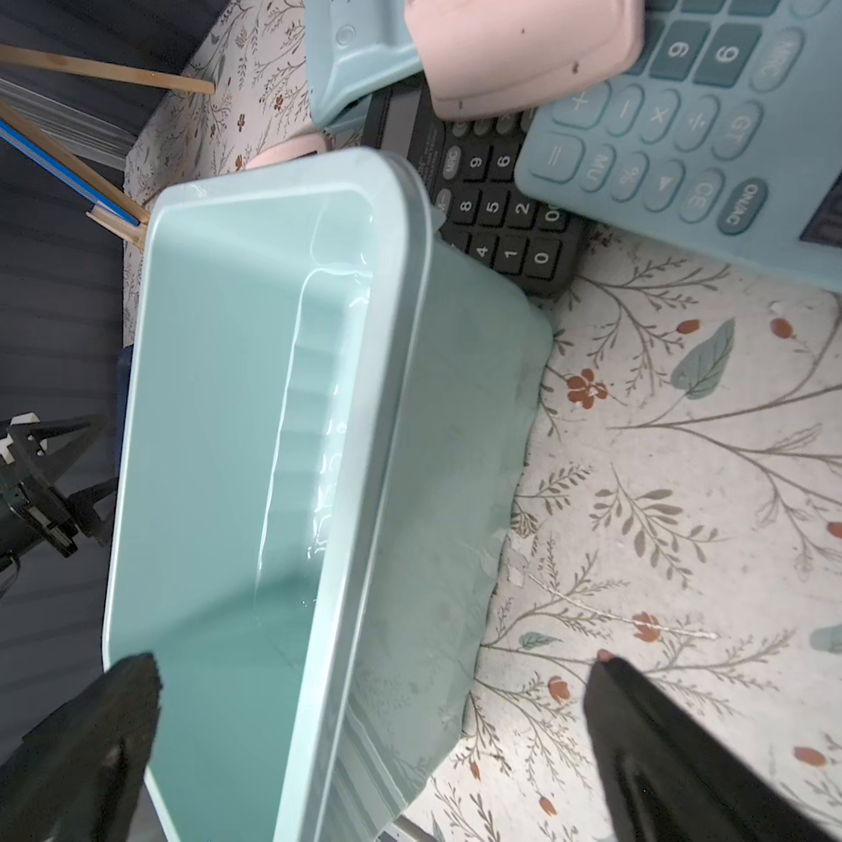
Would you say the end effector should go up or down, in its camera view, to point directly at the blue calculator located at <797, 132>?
up

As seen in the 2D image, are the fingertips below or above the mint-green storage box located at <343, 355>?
below

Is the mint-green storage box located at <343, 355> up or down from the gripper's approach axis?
down

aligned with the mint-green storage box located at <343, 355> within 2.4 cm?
no

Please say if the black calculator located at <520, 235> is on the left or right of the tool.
right

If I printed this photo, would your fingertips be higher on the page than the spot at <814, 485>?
no

